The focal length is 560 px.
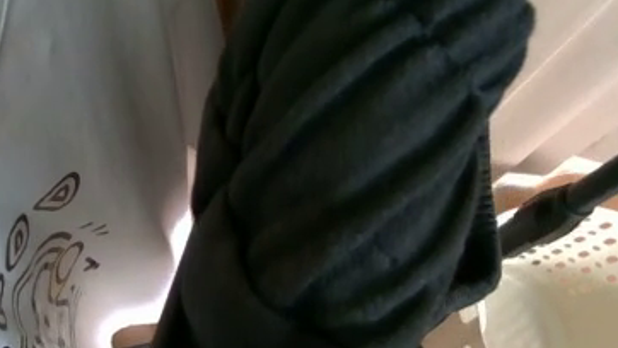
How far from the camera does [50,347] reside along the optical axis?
1.090 ft

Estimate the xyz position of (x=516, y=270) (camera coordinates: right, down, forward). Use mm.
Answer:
(442, 212, 1258)

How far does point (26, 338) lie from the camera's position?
291 millimetres

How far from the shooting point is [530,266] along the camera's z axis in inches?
49.13

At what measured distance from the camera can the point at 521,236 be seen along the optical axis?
1.467ft

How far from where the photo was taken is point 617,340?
43.34 inches

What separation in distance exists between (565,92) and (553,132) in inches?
6.44

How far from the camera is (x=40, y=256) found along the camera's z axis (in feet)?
1.051

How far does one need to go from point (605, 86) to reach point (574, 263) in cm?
39.3

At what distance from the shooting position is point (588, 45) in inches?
32.72

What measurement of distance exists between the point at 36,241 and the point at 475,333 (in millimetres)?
742

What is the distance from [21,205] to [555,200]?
1.136 feet

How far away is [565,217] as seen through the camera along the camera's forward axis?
40.9 cm

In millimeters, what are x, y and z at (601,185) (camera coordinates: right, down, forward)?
(178, 8, 370)

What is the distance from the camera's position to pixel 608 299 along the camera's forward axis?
1.142 m

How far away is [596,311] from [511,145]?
37.6 centimetres

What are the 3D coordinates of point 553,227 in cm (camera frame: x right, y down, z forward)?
(17.2, 4.0, 42.1)
